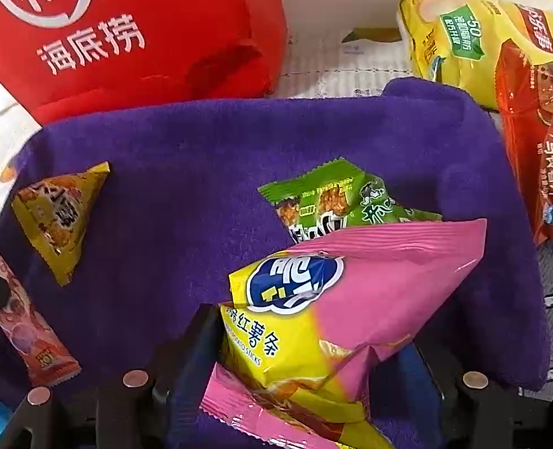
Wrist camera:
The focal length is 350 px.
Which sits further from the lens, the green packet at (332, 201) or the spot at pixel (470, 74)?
the spot at pixel (470, 74)
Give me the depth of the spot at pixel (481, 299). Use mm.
124 millimeters
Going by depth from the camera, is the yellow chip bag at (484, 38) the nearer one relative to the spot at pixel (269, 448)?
no
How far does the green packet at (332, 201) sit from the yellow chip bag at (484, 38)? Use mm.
166 millimeters
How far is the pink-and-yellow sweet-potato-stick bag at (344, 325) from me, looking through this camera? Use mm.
83 millimeters
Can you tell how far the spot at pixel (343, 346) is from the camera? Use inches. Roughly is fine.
3 inches
